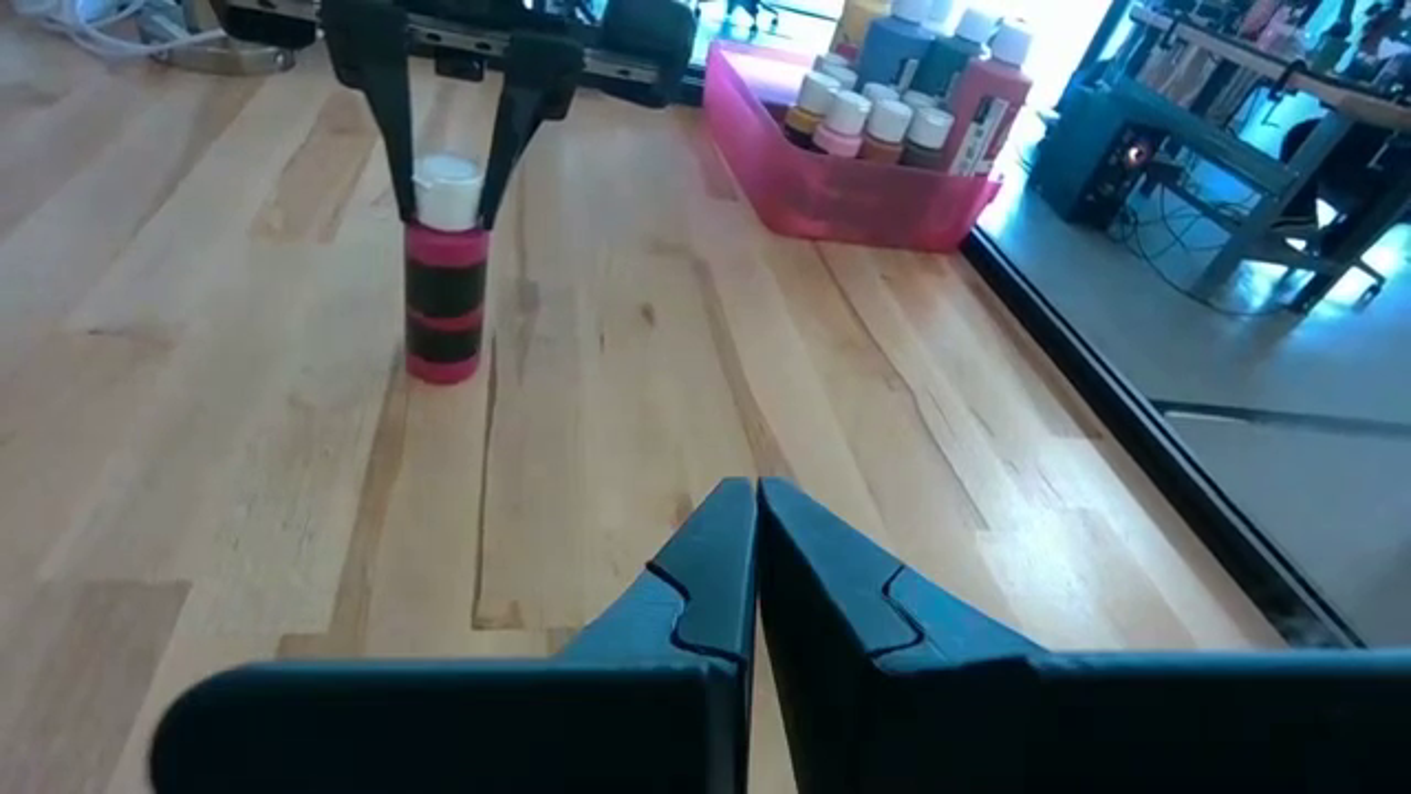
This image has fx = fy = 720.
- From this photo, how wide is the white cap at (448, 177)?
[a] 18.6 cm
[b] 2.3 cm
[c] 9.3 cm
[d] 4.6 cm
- b
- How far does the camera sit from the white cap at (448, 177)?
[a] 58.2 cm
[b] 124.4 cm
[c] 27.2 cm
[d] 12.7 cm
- c
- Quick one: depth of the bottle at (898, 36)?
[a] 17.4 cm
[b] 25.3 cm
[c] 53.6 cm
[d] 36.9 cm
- c
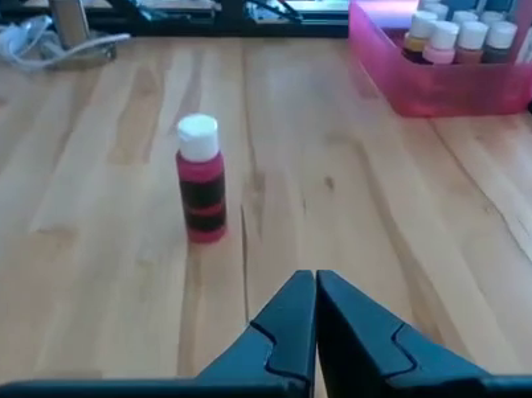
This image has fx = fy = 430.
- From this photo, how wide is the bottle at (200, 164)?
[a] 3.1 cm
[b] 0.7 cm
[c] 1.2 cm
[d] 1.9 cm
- a
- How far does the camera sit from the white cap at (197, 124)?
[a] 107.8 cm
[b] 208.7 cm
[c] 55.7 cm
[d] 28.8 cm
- d
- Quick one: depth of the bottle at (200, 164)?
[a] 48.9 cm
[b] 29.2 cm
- b
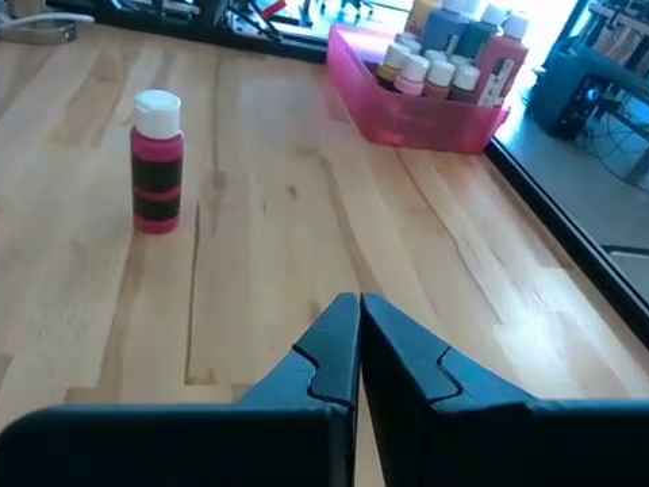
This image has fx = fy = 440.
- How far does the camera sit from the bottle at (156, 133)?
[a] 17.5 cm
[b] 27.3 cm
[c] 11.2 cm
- b
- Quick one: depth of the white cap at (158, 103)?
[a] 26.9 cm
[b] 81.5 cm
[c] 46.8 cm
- a
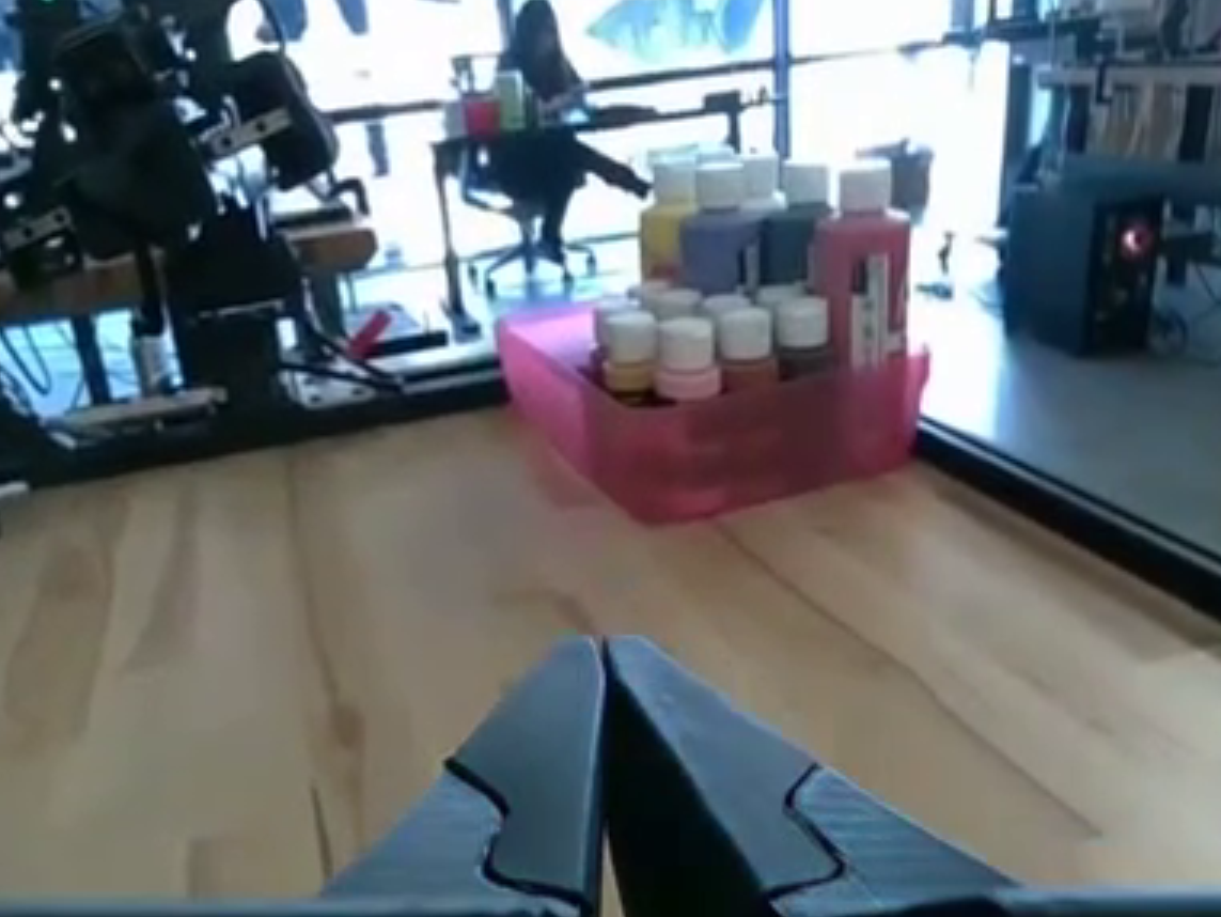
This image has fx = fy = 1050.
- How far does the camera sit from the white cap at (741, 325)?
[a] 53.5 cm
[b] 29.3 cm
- a
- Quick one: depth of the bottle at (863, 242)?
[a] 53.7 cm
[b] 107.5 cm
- a
